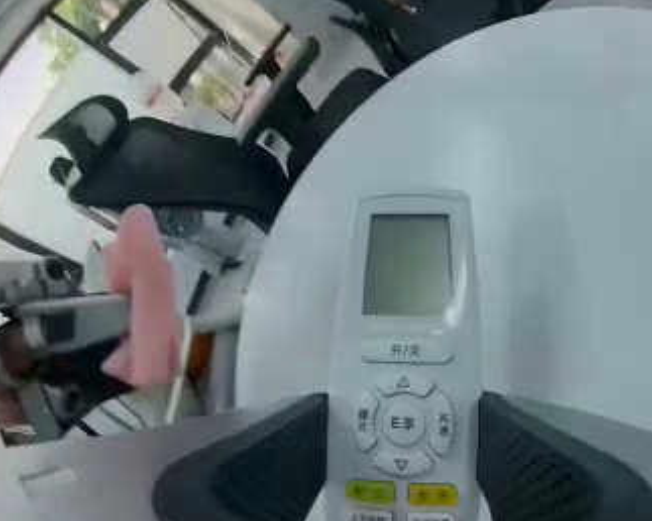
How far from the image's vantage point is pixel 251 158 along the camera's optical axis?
0.970m

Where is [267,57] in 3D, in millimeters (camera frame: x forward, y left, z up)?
(925, 225, 669)

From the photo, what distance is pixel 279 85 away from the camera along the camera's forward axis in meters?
0.512

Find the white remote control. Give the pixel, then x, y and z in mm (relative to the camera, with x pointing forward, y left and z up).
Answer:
(410, 344), at (92, -26, -27)

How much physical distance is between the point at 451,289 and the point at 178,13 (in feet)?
11.287

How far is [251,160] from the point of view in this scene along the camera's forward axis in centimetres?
95.7

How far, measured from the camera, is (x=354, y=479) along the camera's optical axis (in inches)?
3.47

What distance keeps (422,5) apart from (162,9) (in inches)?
104.96

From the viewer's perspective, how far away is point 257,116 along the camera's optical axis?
0.547 meters

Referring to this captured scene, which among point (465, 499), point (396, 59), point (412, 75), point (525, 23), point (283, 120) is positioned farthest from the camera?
point (396, 59)

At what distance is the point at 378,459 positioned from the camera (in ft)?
0.285

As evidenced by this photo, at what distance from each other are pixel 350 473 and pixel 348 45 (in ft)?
10.789

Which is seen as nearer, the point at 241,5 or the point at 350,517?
the point at 350,517

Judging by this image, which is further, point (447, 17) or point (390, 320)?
point (447, 17)

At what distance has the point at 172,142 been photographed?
2.842 ft

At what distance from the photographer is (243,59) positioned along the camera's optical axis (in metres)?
2.722

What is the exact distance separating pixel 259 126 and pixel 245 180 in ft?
0.992

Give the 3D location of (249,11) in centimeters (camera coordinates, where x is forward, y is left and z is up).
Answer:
(220.1, 76.7, 208.4)
